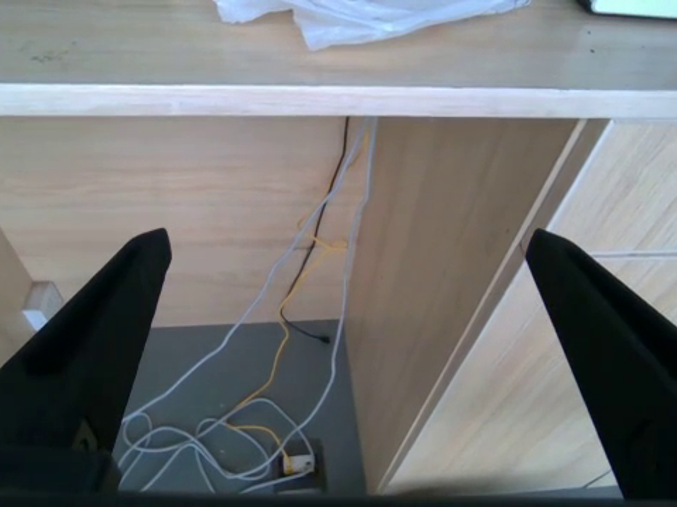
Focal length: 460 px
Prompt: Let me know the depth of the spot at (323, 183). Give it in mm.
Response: Around 897 millimeters.

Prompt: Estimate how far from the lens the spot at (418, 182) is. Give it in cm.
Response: The spot at (418, 182) sits about 62 centimeters away.

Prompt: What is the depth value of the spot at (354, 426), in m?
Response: Looks like 1.06 meters.

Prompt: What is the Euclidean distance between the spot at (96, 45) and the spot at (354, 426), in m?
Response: About 0.97 meters.

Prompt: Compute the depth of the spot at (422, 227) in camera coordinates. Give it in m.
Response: Roughly 0.61 meters.

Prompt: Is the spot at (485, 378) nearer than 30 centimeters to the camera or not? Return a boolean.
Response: false

